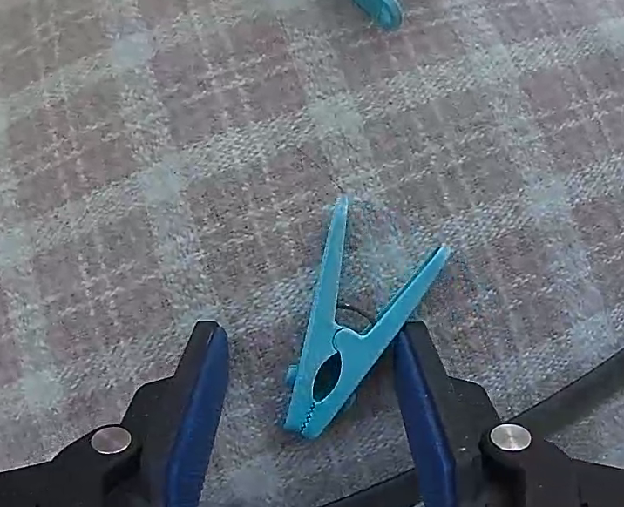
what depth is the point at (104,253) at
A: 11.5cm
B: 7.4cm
A
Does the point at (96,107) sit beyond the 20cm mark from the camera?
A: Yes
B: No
B
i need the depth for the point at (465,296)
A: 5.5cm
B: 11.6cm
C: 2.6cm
B
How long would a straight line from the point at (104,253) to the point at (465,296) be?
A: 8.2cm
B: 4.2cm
A
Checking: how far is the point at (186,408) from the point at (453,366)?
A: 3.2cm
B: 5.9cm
B
